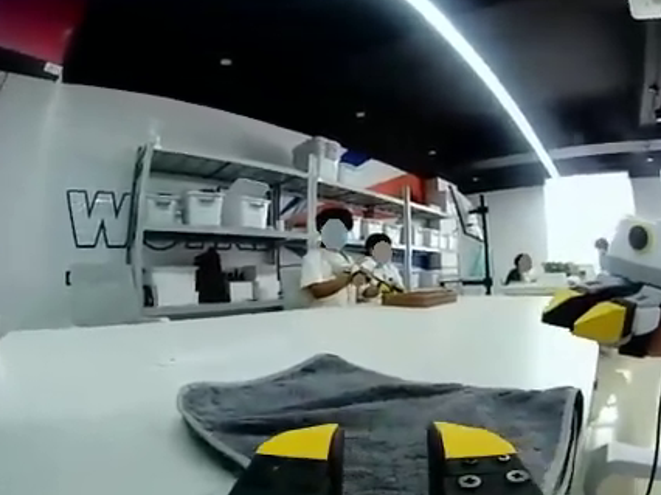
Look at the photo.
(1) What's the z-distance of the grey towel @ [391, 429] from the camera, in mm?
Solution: 234mm, roughly.
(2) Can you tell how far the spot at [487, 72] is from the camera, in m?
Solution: The depth is 2.240m.
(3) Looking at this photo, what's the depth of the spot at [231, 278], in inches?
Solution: Around 116.8in.
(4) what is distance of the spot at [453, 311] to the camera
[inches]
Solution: 46.3in, roughly.
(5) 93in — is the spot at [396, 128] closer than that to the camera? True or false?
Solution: false
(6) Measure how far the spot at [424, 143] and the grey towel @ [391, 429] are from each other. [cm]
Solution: Best guess: 453.3cm.
